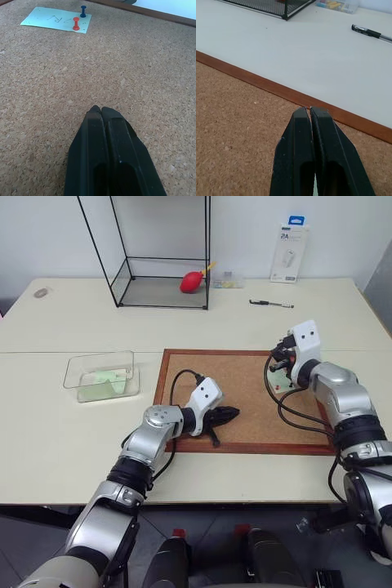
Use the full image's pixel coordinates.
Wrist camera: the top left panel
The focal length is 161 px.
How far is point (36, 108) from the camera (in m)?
0.107
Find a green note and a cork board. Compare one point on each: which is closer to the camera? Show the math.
Green note: pixel (55, 20), depth ≈ 18.9 cm
Cork board: pixel (18, 114), depth ≈ 10.4 cm
Comparison: 10.4 < 18.9
Closer to the camera: cork board
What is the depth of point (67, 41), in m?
0.163
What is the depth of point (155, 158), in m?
0.091
